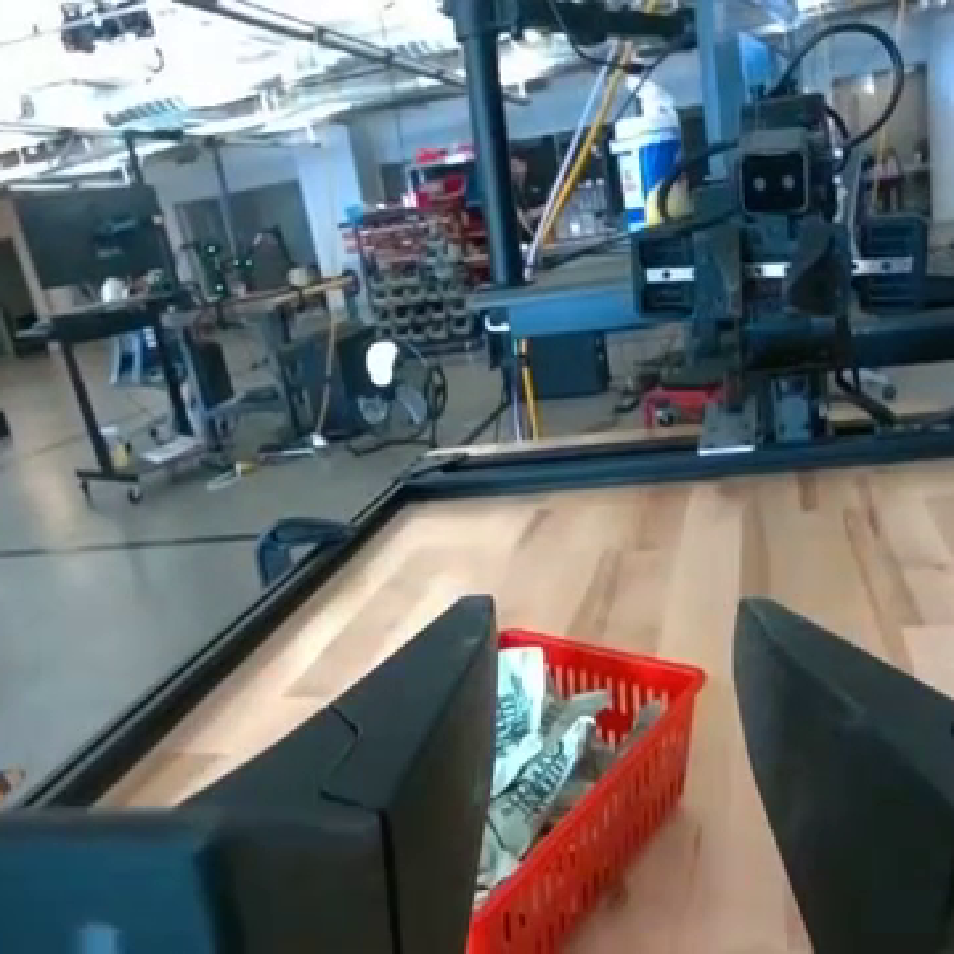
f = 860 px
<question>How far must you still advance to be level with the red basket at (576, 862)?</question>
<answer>The red basket at (576, 862): 11.0 cm.</answer>
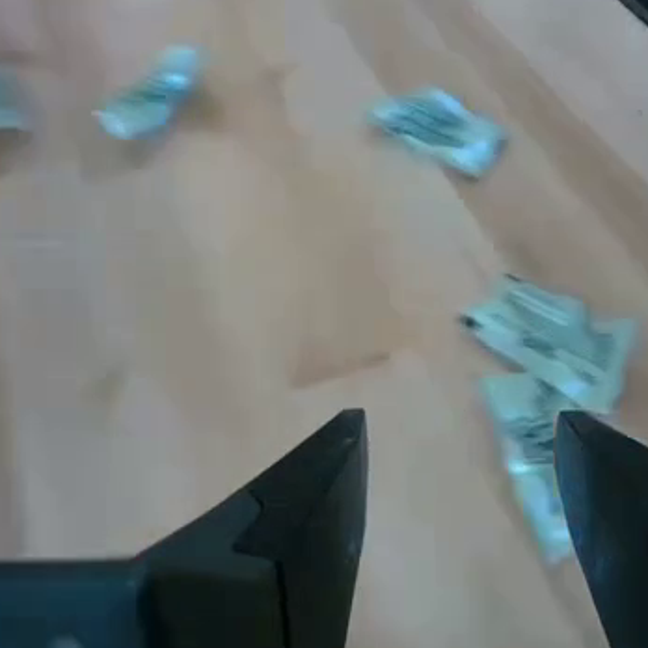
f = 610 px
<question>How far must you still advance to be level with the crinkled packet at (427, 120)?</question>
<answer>The crinkled packet at (427, 120): 17.5 cm.</answer>
